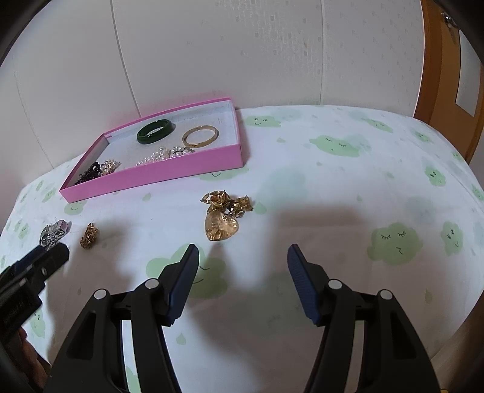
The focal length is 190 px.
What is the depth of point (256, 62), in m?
0.27
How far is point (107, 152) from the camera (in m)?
0.30
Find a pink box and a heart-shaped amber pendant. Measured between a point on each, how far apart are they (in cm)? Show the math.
Pink box: at (118, 144), depth ≈ 31.1 cm
Heart-shaped amber pendant: at (220, 225), depth ≈ 15.0 cm
Gap across the image ≈ 27.8 cm
Depth gap = 31.1 − 15.0 = 16.1 cm
Straight-line distance = √(gap across the image² + depth gap²) = √(27.8² + 16.1²) = 32.1 cm
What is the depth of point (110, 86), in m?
0.26
